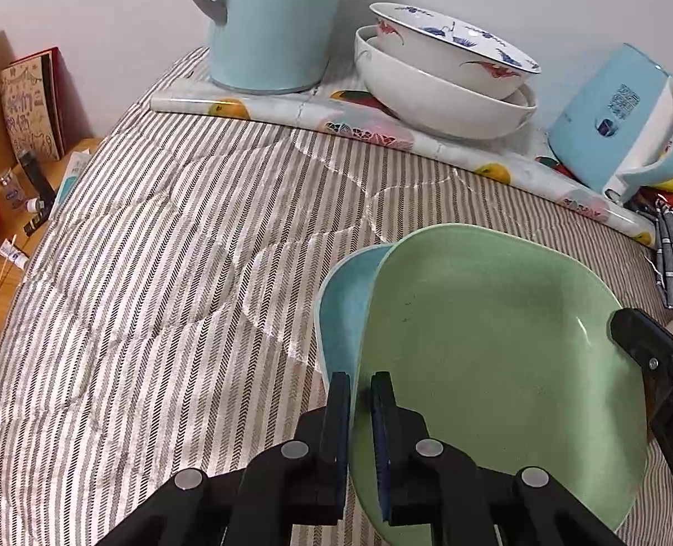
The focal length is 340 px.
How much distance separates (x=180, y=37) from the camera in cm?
35.7

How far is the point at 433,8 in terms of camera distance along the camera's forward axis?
12.34 inches

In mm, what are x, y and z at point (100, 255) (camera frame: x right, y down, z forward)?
(-162, -15, 195)

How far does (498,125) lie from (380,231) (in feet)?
0.492

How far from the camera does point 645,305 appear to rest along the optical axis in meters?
0.267

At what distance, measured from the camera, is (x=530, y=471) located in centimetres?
5.9

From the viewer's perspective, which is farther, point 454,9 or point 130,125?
point 454,9

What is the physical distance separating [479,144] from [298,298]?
23.8cm

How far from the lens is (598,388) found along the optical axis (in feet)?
0.422

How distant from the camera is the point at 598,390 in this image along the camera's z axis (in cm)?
12.9

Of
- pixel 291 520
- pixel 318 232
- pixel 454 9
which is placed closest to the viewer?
pixel 291 520

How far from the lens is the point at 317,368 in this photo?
184 millimetres

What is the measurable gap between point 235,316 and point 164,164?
14.8cm

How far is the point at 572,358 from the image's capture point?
0.143 metres

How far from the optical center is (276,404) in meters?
0.170

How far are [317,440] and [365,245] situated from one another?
0.543ft

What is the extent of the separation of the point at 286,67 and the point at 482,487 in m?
0.344

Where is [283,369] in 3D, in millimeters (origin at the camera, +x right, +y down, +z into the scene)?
(-29, 52, 181)

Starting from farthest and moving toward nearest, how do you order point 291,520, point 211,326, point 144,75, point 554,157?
1. point 144,75
2. point 554,157
3. point 211,326
4. point 291,520

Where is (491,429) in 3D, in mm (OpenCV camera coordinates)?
(67, 68, 127)

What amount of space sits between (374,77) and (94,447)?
1.095 feet

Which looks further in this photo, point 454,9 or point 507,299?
point 454,9

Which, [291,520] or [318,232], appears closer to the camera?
[291,520]
